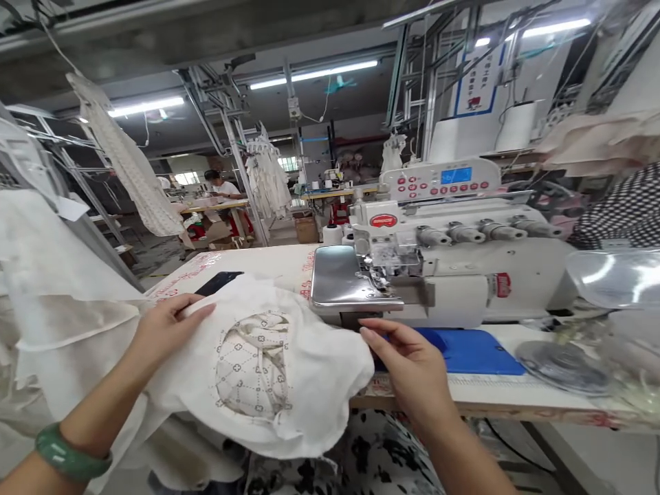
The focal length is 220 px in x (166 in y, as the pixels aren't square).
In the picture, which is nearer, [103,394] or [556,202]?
[103,394]

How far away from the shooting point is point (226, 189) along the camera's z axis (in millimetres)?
2669

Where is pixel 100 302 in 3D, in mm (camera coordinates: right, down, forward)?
(-291, 94, 226)

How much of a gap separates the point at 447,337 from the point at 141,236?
496.1 cm

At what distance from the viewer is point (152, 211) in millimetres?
1024

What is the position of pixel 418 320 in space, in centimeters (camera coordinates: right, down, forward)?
(11.9, 13.6, 33.1)

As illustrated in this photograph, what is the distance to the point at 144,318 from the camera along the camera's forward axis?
0.701 feet

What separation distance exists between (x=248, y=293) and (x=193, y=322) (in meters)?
0.084

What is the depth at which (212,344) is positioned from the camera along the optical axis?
0.868 ft

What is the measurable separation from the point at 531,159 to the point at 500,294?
0.402m

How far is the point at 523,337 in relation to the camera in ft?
1.095

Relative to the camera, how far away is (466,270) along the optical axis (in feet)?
1.054

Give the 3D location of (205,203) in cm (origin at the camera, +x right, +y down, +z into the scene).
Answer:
(-134.4, -63.1, 211.1)

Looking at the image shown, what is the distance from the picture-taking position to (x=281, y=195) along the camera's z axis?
8.060 feet

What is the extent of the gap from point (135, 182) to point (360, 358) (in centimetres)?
138.2

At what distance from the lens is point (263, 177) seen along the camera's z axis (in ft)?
8.009

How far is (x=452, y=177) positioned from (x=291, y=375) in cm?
41.4

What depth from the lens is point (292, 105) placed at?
5.976ft

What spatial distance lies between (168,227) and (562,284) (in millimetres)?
1441
